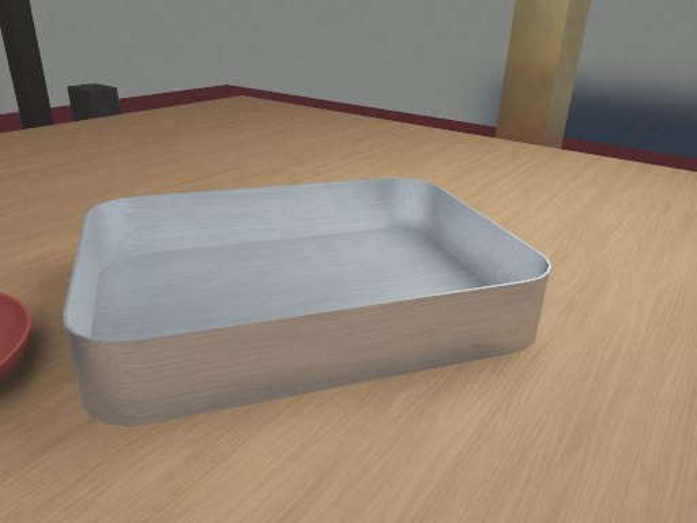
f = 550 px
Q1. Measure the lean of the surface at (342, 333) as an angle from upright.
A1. 0 degrees

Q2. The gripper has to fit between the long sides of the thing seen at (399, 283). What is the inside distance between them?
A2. 240 millimetres

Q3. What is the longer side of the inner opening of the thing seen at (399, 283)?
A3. 328 millimetres

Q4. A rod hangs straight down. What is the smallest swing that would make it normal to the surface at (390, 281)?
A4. 0 degrees

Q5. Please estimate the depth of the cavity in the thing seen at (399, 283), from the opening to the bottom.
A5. 57 millimetres

